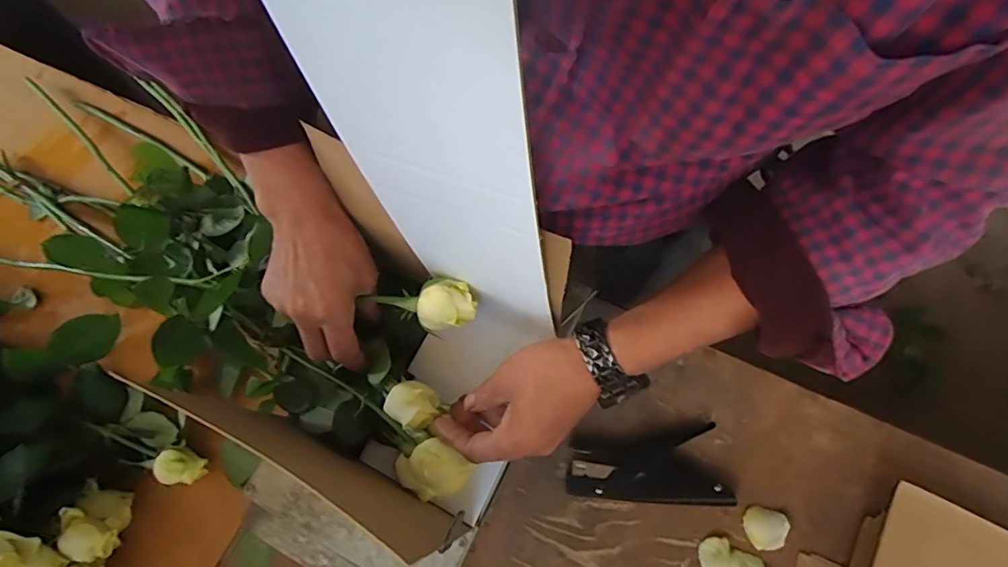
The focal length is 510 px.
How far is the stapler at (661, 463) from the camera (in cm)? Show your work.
Endpoints: (565, 488), (731, 488)
Real span ~ 16.0 cm
Span in pixels = 731 - 565 = 166 px
Depth = focal length * real span / span in pixels = 510 * 16.0 / 166 = 49.2 cm
